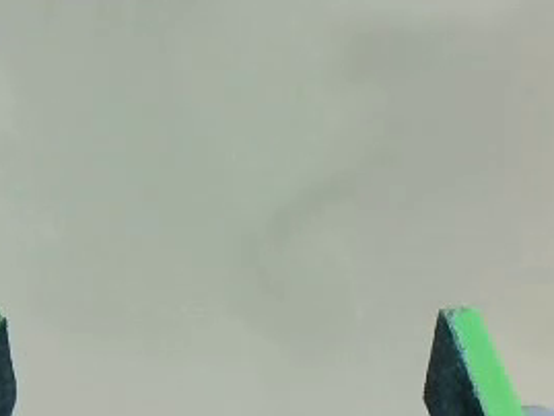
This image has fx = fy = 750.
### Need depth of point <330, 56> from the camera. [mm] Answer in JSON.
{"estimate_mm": 363}

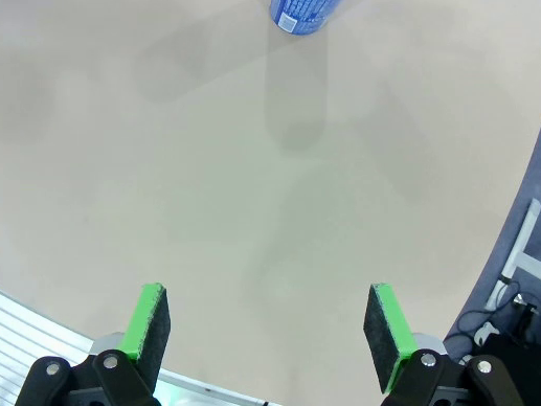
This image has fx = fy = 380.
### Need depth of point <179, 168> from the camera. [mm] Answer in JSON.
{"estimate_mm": 331}

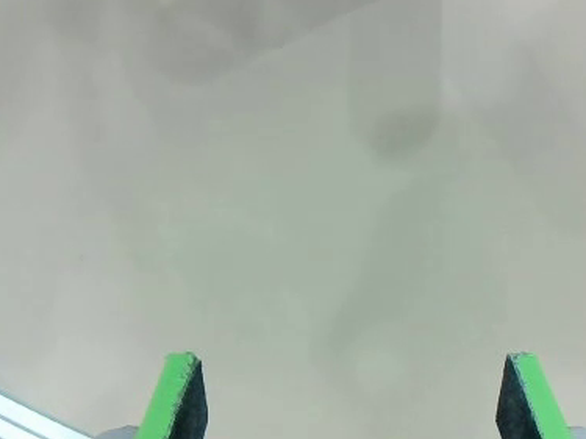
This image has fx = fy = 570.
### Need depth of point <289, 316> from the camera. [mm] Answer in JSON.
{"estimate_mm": 350}

